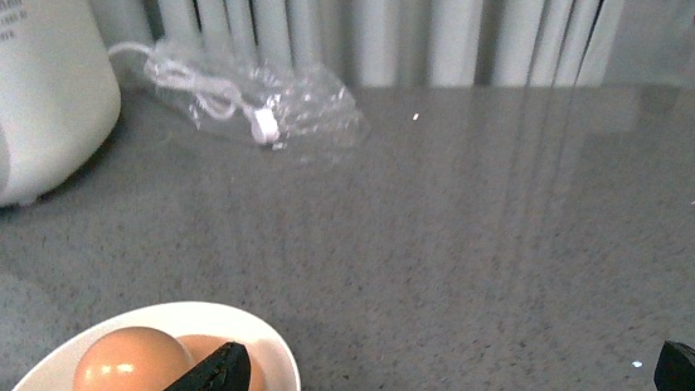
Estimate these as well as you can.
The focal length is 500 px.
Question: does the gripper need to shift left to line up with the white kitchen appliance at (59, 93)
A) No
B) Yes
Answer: B

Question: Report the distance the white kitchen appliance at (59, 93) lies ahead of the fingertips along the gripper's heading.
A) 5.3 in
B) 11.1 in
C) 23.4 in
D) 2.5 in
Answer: B

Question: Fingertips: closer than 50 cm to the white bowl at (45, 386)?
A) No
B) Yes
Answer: B

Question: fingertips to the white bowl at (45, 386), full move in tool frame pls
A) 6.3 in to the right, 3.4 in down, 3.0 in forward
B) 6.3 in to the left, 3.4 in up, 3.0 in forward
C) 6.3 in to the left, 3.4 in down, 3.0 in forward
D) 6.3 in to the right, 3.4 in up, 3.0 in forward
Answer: C

